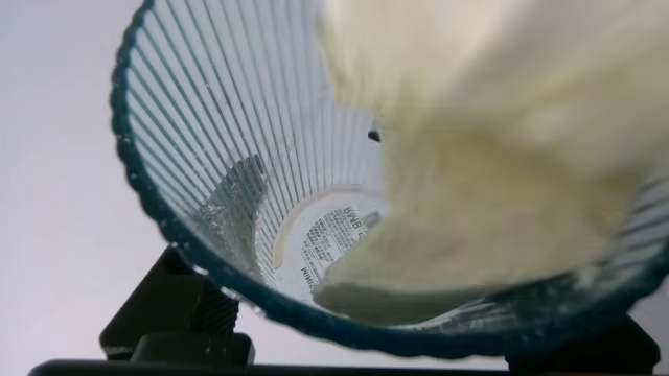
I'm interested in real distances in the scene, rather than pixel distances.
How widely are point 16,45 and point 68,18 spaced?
0.221 feet

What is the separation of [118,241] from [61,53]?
21.6 cm

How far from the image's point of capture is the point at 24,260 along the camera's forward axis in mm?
354

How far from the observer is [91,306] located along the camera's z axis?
343 millimetres

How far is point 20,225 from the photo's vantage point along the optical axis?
1.169ft

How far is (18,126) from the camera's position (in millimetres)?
363

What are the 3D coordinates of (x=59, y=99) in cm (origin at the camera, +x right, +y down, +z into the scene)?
(-29.1, -9.4, 36.1)

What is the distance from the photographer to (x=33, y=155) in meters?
0.360

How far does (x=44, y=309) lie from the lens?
1.141 feet

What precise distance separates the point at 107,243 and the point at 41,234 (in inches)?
2.99

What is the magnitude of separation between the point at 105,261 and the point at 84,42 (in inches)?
9.36

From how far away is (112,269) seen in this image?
344mm

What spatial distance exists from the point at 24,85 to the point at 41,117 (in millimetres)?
42

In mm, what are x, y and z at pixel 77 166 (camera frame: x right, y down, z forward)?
(-265, -21, 355)

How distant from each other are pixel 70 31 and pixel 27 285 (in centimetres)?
27.6

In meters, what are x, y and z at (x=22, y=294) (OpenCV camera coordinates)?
(-0.321, 0.113, 0.351)

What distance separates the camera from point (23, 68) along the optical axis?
0.367m

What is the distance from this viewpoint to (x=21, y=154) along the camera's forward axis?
0.361 meters
